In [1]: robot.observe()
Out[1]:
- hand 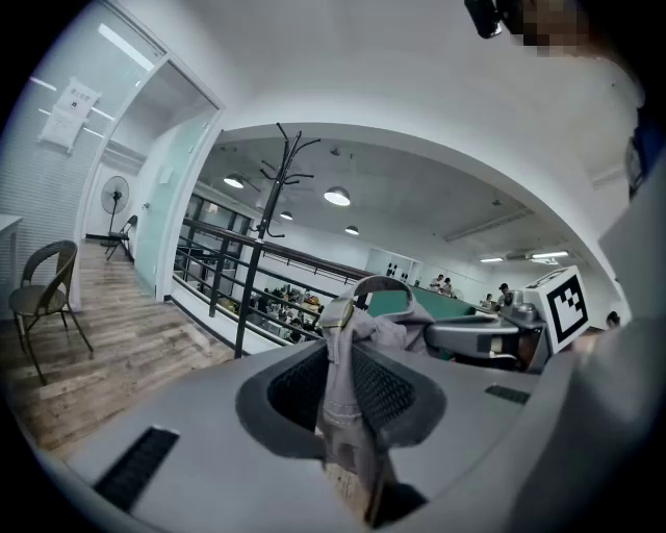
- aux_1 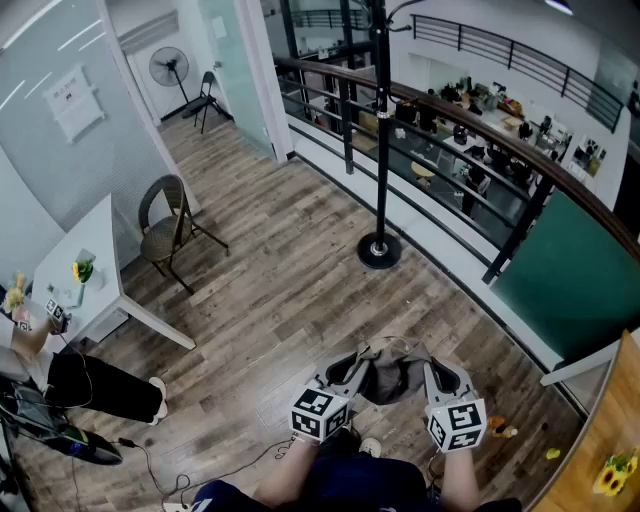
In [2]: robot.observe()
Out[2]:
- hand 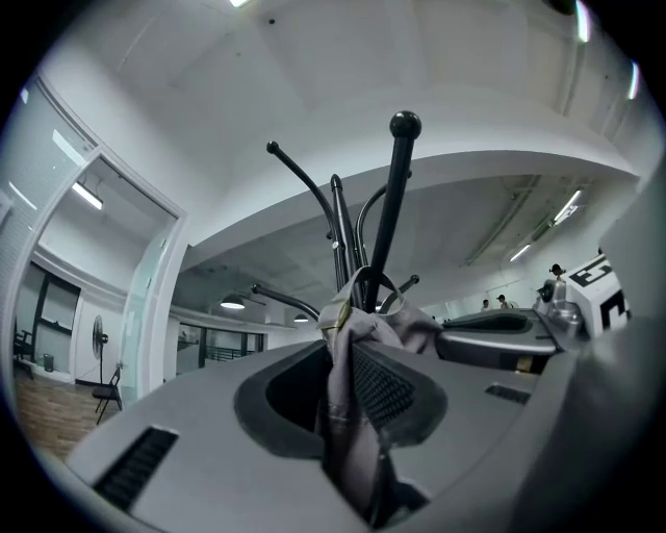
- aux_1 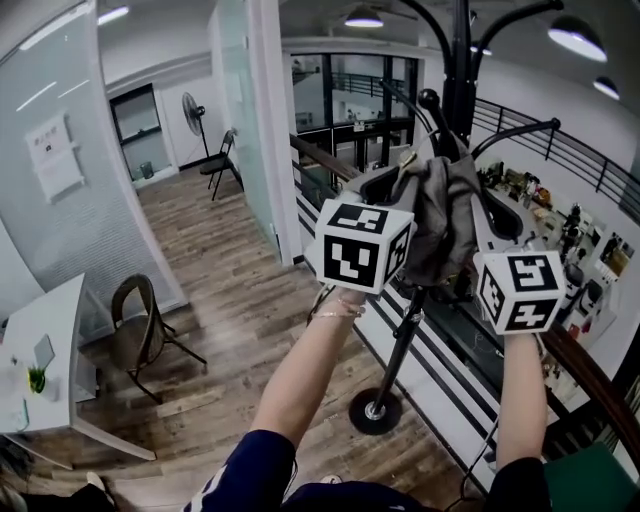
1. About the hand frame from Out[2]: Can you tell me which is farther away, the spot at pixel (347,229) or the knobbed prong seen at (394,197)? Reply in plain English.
The spot at pixel (347,229) sits farther back.
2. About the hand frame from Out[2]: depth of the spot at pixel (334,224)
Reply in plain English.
Its depth is about 0.9 feet.
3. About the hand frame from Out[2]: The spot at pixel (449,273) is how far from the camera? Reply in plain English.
The depth is 17.3 feet.
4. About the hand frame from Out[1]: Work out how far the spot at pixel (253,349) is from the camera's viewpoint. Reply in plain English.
I'd say 3.6 feet.
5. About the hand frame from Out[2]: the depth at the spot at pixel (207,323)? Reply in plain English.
Estimated at 11.5 feet.
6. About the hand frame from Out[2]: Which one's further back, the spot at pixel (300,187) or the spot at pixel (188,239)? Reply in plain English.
Probably the spot at pixel (188,239).
